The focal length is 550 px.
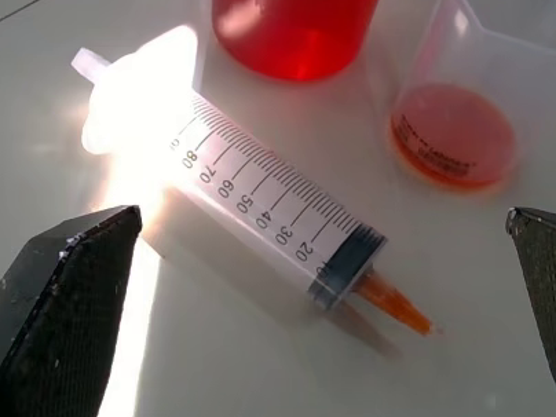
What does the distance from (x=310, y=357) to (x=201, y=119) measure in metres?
0.11

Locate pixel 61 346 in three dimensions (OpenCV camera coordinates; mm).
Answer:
(-27, 17, 68)

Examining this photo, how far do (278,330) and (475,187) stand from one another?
12.2 cm

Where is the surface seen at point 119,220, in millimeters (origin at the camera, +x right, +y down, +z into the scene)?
(-26, 2, 91)

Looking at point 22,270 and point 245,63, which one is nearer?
point 22,270

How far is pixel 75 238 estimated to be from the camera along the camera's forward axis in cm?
7.7

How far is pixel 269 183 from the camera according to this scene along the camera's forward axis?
217 mm

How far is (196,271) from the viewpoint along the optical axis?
226 millimetres

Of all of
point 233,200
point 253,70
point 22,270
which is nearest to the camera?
point 22,270

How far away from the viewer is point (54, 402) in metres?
0.07

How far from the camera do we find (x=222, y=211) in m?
0.22

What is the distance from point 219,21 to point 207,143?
9.1cm

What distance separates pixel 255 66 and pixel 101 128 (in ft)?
0.28

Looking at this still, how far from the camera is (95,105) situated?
263 mm

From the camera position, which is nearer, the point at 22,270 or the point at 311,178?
the point at 22,270

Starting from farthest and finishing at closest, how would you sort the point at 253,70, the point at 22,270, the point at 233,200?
the point at 253,70, the point at 233,200, the point at 22,270

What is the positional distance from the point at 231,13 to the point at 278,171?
0.10m

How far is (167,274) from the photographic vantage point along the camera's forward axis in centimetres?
22.3

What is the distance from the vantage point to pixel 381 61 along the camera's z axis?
1.021ft

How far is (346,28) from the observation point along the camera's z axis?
0.27 m

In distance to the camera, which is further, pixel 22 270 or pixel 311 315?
pixel 311 315

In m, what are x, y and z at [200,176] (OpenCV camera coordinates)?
(-0.032, -0.013, 0.224)

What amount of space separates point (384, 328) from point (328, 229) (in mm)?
48
